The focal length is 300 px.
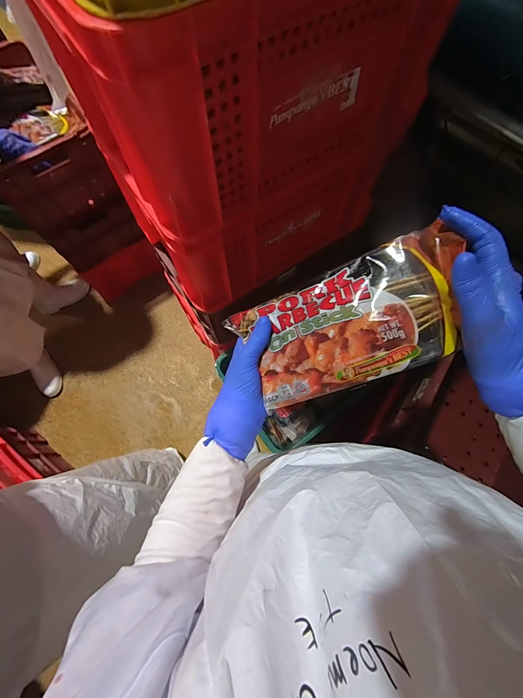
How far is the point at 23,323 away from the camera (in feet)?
3.895

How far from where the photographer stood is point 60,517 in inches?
20.47

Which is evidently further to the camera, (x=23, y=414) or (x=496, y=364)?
(x=23, y=414)

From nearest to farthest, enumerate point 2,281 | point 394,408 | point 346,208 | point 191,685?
1. point 191,685
2. point 346,208
3. point 394,408
4. point 2,281

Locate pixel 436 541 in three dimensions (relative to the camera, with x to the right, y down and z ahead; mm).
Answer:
(104, 115, 180)

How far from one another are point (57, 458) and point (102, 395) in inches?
11.62

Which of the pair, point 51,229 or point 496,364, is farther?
point 51,229

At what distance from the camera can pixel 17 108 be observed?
0.997 m

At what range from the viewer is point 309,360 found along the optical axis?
1.124 ft

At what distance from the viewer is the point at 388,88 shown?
0.452 m

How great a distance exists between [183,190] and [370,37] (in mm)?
302

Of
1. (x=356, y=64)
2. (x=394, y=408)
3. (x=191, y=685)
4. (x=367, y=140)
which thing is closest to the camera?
(x=191, y=685)

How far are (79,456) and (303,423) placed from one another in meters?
0.978

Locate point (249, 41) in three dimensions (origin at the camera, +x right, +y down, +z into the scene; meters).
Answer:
(-0.011, -0.296, 0.290)

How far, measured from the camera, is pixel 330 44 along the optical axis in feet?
1.187

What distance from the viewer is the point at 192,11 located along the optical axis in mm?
240

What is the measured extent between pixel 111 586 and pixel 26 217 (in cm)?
117.7

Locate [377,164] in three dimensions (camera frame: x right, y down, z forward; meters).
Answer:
(0.229, -0.362, 0.592)

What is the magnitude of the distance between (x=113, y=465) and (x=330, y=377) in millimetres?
725

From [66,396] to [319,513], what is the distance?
1.463 meters

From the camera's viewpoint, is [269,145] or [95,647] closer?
[95,647]

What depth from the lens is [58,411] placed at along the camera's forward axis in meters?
1.343

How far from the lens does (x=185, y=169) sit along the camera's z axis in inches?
14.87
